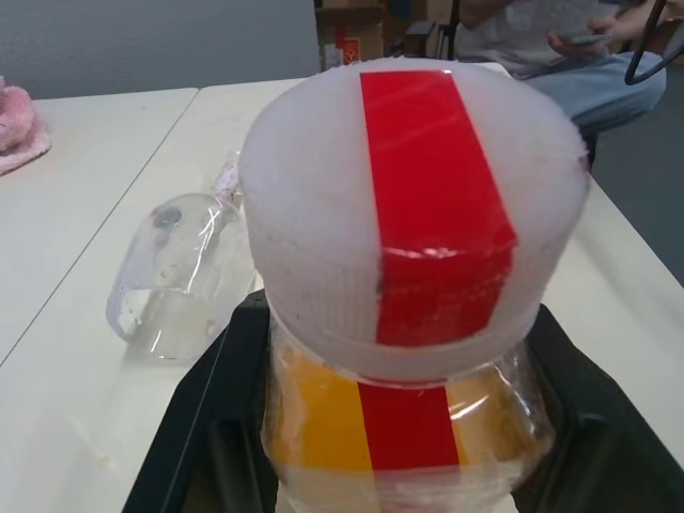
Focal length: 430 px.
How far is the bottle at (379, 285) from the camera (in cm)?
6.2
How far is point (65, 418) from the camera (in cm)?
21.5
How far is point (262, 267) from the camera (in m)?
0.061
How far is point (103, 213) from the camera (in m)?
0.363
